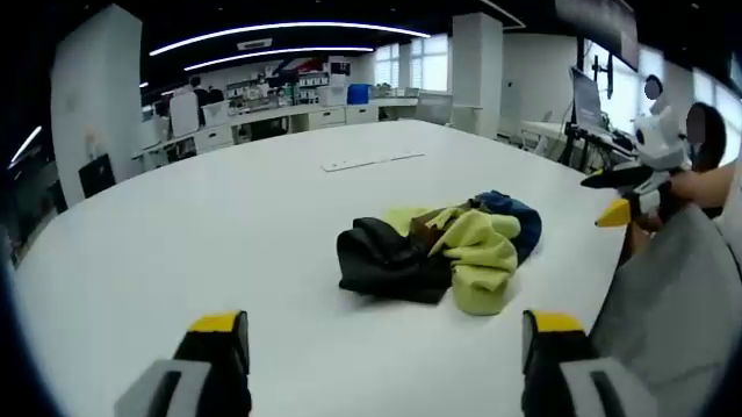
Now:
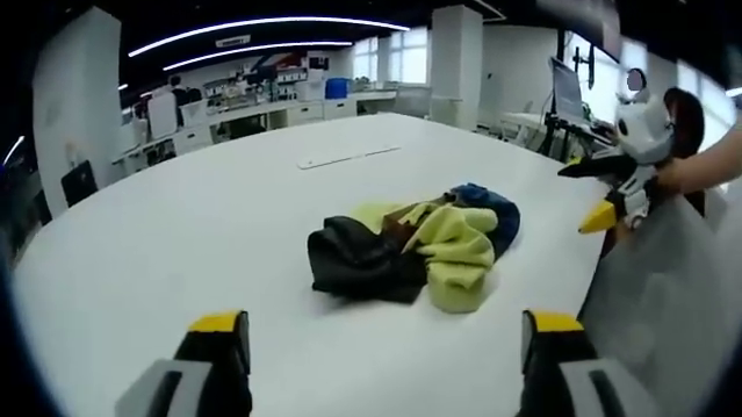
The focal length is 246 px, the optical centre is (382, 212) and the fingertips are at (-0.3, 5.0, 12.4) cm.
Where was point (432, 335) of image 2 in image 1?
[455, 336]
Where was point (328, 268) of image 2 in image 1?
[356, 267]
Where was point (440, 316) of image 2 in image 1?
[464, 318]
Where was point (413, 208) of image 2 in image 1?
[440, 212]
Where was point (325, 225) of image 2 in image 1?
[354, 226]
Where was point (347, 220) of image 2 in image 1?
[376, 221]
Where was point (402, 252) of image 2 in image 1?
[429, 254]
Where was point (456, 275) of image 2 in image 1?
[482, 279]
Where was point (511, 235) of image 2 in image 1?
[532, 242]
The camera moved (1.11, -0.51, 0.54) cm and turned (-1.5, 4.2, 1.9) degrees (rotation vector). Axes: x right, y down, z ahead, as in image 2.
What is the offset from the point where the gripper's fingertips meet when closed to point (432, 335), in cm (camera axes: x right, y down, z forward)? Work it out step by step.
In image 1: (455, 336)
Lens distortion: too large to triangulate
Depth by eye ≈ 19.9 cm
Right of the camera ≈ 4.5 cm
Down from the camera ≈ 11.1 cm
Offset = (right, down, depth) - fingertips = (4.5, 11.1, 19.9) - (-0.3, 5.0, 12.4) = (4.8, 6.1, 7.5) cm
Between the fingers? no
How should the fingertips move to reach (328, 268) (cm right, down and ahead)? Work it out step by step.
In image 1: (356, 267)
Lens distortion: too large to triangulate
Depth by eye ≈ 23.1 cm
Right of the camera ≈ -5.3 cm
Down from the camera ≈ 5.5 cm
Offset = (right, down, depth) - fingertips = (-5.3, 5.5, 23.1) - (-0.3, 5.0, 12.4) = (-5.0, 0.5, 10.7) cm
Between the fingers? no
